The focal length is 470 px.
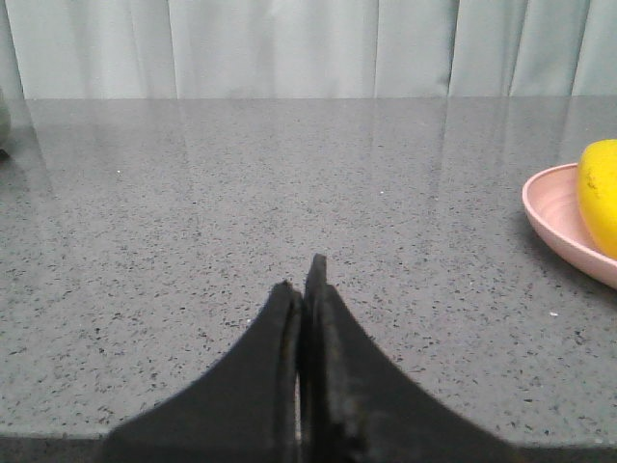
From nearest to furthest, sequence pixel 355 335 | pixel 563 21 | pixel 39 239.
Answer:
pixel 355 335
pixel 39 239
pixel 563 21

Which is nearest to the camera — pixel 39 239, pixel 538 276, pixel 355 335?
pixel 355 335

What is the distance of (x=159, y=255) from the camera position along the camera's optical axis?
1.023ft

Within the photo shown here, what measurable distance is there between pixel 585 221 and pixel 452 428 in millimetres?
287

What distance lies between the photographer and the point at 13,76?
770 millimetres

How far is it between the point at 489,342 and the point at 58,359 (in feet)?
0.672

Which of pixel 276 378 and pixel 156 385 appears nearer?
pixel 276 378

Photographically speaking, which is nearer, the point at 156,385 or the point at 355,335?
the point at 355,335

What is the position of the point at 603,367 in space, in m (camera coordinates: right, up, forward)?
(0.132, -0.070, 0.213)

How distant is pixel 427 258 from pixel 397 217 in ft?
0.204

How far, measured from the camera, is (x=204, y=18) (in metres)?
0.713

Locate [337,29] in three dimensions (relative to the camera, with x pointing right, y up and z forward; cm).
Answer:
(4.3, 27.4, 72.0)

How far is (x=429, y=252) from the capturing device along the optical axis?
12.14 inches

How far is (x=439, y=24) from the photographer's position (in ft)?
2.325

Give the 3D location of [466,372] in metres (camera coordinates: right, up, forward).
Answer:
(0.070, -0.072, 0.212)

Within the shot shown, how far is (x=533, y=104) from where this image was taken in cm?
68.9

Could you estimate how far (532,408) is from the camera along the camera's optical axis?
7.62 inches

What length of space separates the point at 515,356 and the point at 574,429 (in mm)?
41

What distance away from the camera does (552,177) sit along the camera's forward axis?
0.359 meters

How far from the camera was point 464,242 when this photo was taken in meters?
0.319

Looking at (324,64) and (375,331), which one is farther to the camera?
(324,64)

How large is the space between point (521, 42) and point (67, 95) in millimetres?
720

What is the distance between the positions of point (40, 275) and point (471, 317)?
25.3 cm
